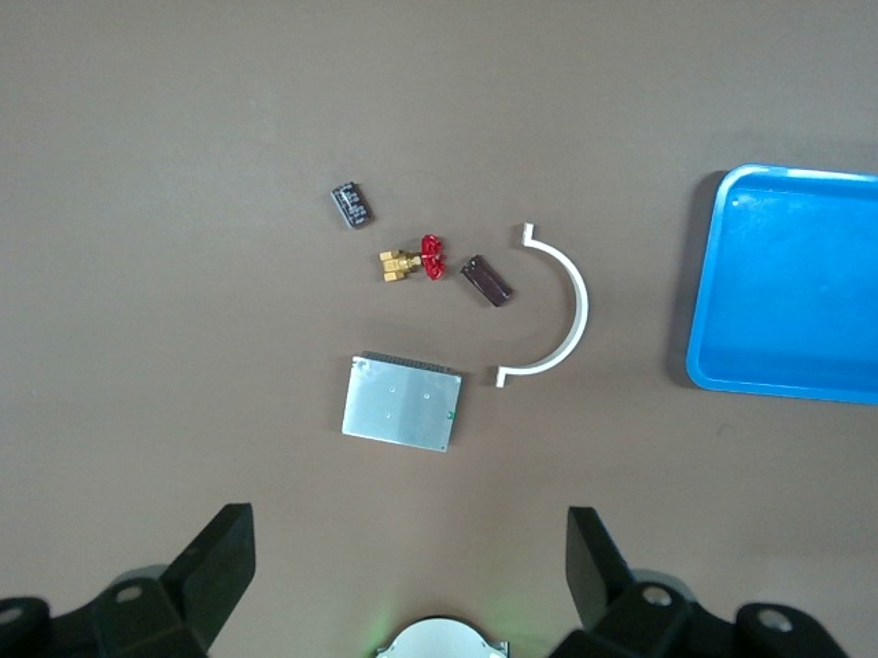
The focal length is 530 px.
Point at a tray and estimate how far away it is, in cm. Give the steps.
Location: (785, 325)
Endpoints: (781, 395), (801, 169)
Apparent size = √((801 − 781)² + (395 − 169)²) = 227 px
True size ≈ 26.5 cm
Depth = focal length × true size ÷ apparent size = 530 × 26.5 ÷ 227 = 61.9 cm
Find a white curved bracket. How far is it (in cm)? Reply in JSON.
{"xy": [580, 315], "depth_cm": 63.1}
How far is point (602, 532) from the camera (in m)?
0.131
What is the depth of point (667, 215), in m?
0.631
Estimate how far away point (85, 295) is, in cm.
65.3
